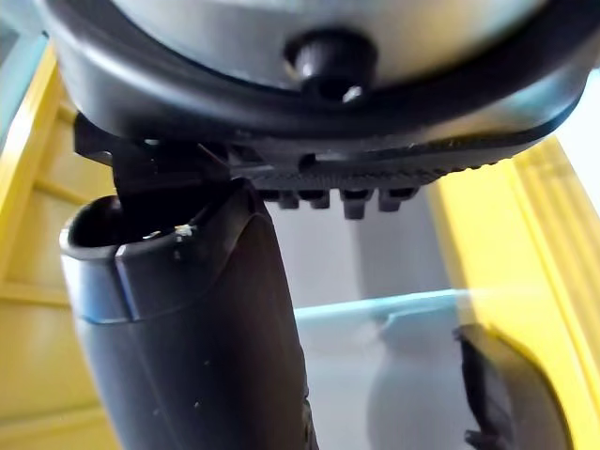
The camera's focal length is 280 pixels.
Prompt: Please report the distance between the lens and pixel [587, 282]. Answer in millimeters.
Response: 111 mm

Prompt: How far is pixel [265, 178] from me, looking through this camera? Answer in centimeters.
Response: 7.3 cm

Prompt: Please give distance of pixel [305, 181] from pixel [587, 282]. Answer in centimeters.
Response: 12.6 cm

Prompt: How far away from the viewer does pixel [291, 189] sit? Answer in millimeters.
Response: 81 mm

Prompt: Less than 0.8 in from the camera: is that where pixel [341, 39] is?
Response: no

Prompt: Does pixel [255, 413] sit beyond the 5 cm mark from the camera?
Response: yes

